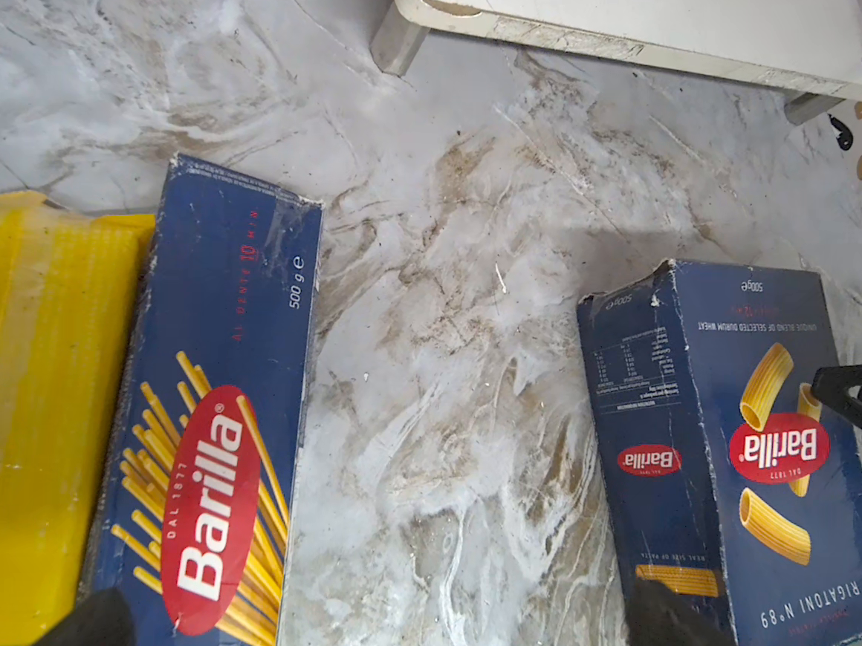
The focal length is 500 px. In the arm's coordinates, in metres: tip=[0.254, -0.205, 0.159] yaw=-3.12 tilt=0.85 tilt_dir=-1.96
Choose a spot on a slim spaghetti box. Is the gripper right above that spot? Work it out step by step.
Slim spaghetti box: pixel (190, 530)
Spot straight below the gripper: (264, 549)
Gap right in the image ≈ -0.028 m
Gap up in the image ≈ 0.008 m
Image right, in the arm's axes = (cos(yaw), sin(yaw)) = (cos(-3.12), sin(-3.12)) = (-1.000, -0.022)
Image up, in the arm's axes = (-sin(yaw), cos(yaw)) = (0.022, -1.000)
Move = gap right * image right + gap up * image up = -0.028 * (-1.000, -0.022) + 0.008 * (0.022, -1.000) = (0.028, -0.007) m
Target = tip + move = (0.254, -0.205) + (0.028, -0.007) = (0.282, -0.212) m
Length of the move = sqrt(0.028^2 + (-0.007)^2) = 0.029 m
Lined up (within 0.02 m)? 0.029 >= 0.02, so no
